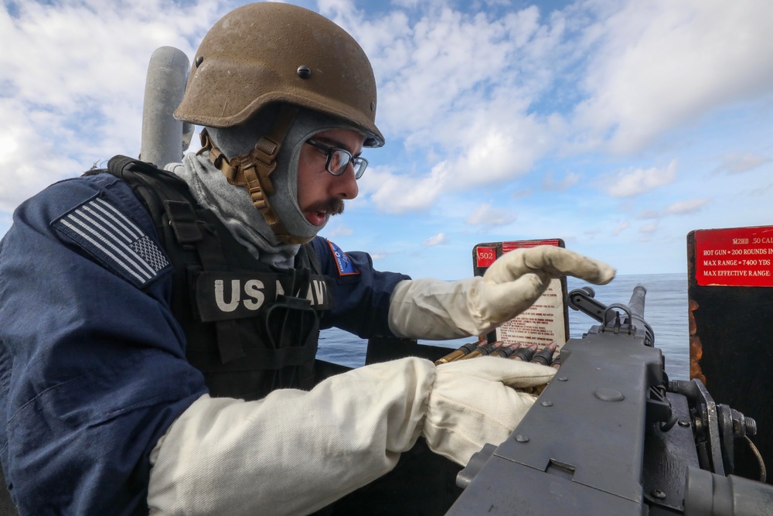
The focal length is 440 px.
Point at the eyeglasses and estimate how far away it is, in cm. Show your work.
Pixel: (340, 159)
Edge pixels: (306, 142), (364, 171)
Size in pixels = sqrt((364 - 306)^2 + (171 - 142)^2) = 65 px
True size: about 9.8 cm
Distance = focal length * true size / size in pixels = 440 * 9.8 / 65 = 66.3 cm
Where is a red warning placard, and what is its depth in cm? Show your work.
Pixel: (528, 244)
Edge pixels: (502, 247), (560, 240)
Size in pixels = sqrt((560 - 502)^2 + (247 - 240)^2) = 58 px
True size: about 12.7 cm
Distance = focal length * true size / size in pixels = 440 * 12.7 / 58 = 96.3 cm
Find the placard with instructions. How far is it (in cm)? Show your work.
Pixel: (539, 312)
Edge pixels: (497, 242), (558, 349)
Size in pixels = sqrt((558 - 497)^2 + (349 - 242)^2) = 123 px
True size: about 27.6 cm
Distance = focal length * true size / size in pixels = 440 * 27.6 / 123 = 98.7 cm
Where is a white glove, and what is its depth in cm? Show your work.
Pixel: (486, 293)
Edge pixels: (389, 322), (608, 265)
Size in pixels = sqrt((608 - 389)^2 + (322 - 265)^2) = 226 px
True size: about 40.5 cm
Distance = focal length * true size / size in pixels = 440 * 40.5 / 226 = 78.8 cm
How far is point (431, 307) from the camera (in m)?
0.825
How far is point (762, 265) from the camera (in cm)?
74.0
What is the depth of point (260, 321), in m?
0.626
